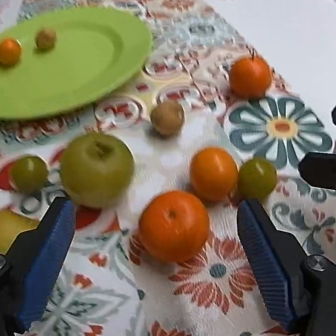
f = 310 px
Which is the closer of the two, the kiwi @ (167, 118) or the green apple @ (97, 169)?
green apple
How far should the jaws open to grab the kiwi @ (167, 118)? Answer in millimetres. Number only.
27
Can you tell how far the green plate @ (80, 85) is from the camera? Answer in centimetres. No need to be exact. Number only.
29
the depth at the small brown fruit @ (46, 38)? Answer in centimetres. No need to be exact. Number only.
34
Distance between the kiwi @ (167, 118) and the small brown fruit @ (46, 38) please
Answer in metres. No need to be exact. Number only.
0.20
